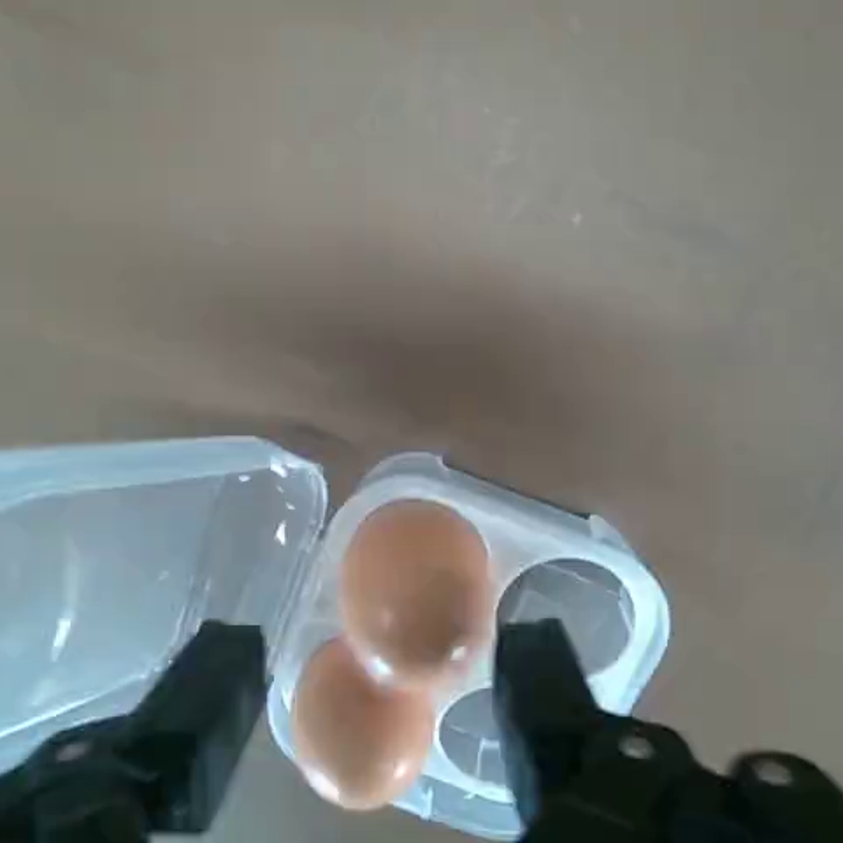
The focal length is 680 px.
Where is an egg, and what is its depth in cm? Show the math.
Position in the image: (360, 729)
Endpoints: (296, 695), (417, 773)
Apparent size = sqrt((417 - 296)**2 + (773 - 695)**2) = 144 px
True size ~ 4.1 cm
Depth = focal length * true size / apparent size = 680 * 4.1 / 144 = 19.4 cm
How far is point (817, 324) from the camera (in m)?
0.204
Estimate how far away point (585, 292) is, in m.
0.205
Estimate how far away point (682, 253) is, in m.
0.201
